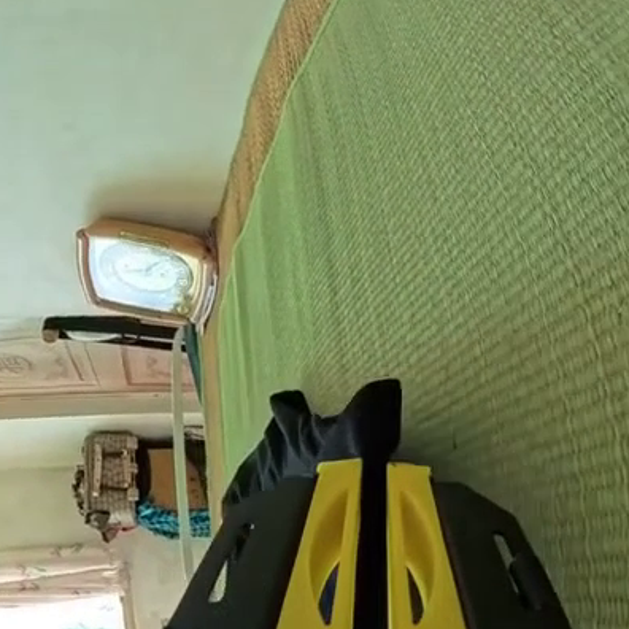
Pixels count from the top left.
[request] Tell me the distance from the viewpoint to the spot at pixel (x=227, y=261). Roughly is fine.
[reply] About 90 centimetres.
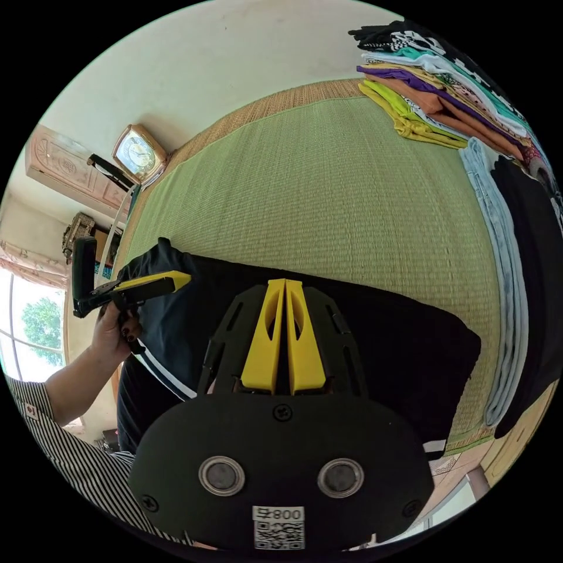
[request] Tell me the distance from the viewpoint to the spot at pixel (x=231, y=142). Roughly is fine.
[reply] About 35 centimetres.
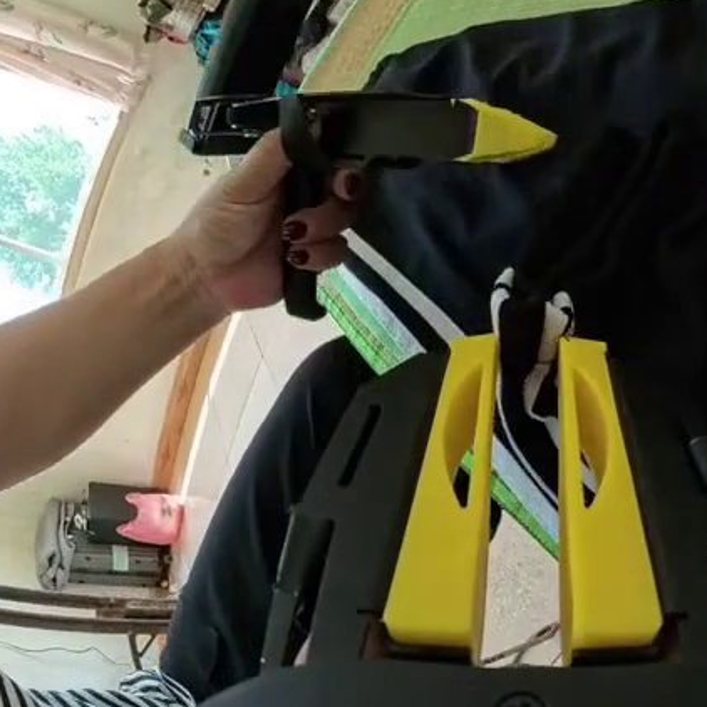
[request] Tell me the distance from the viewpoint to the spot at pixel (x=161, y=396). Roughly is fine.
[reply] About 308 centimetres.
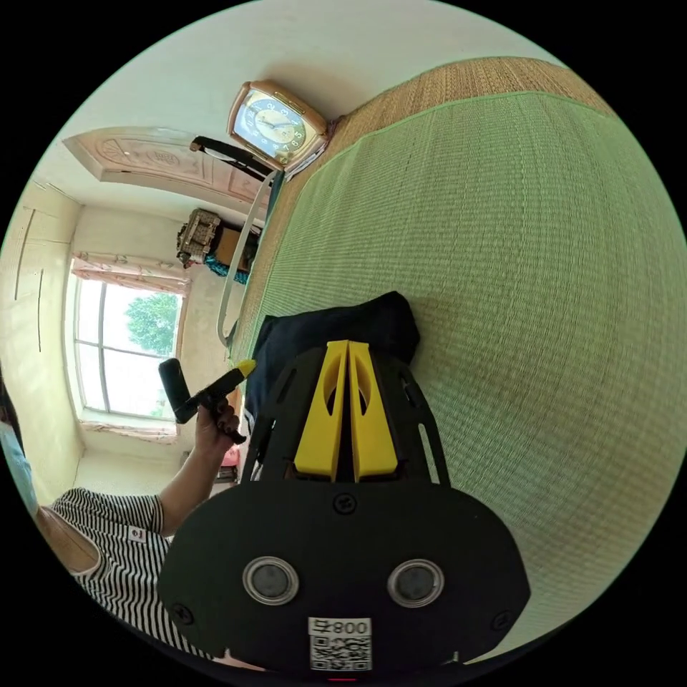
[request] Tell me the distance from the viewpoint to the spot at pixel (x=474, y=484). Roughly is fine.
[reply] About 11 centimetres.
